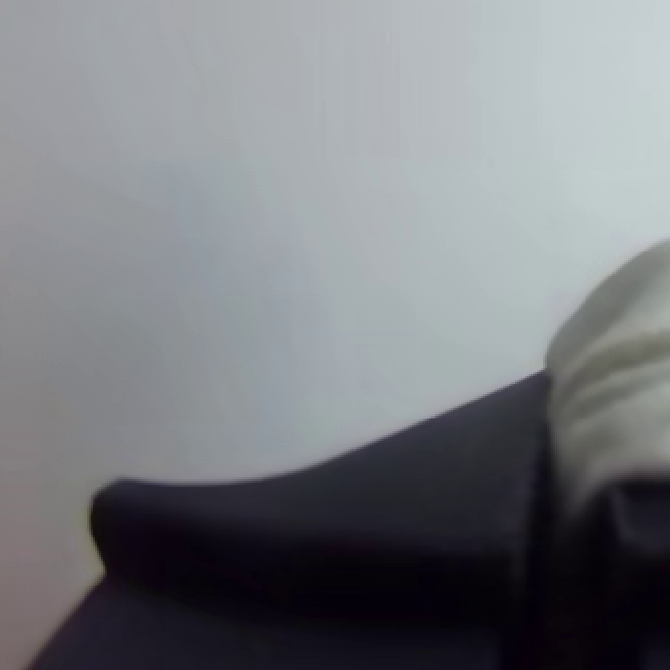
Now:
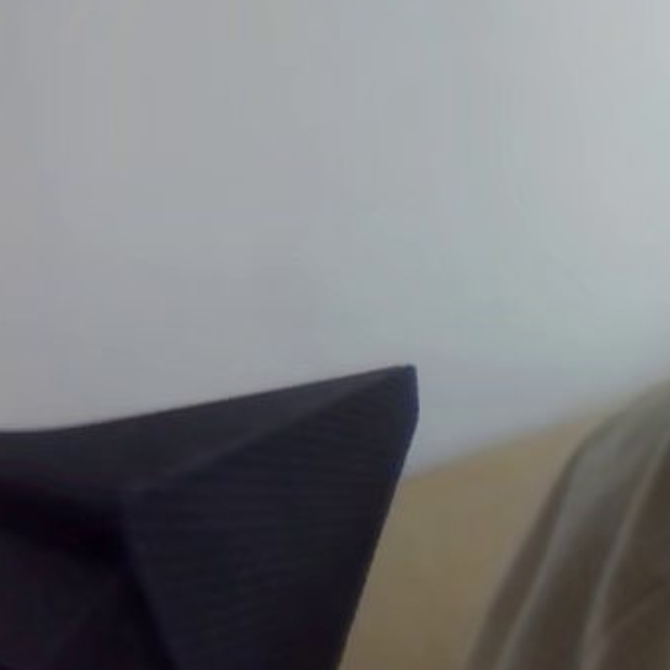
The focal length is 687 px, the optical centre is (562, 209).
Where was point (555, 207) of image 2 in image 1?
[346, 423]
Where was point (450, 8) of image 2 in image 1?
[229, 238]
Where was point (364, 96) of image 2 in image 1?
[155, 329]
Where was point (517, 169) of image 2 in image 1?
[305, 391]
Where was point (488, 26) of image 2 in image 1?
[265, 253]
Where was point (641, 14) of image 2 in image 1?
[413, 226]
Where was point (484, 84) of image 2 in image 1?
[266, 311]
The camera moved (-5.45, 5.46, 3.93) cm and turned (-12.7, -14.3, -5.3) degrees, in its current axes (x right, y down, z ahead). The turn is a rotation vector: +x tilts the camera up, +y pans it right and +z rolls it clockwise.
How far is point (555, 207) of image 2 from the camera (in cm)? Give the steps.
In image 1: (346, 423)
Lens distortion: too large to triangulate
Depth by eye ≈ 69.5 cm
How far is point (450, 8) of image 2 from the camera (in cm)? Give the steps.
In image 1: (229, 238)
Lens distortion: too large to triangulate
Depth by eye ≈ 64.9 cm
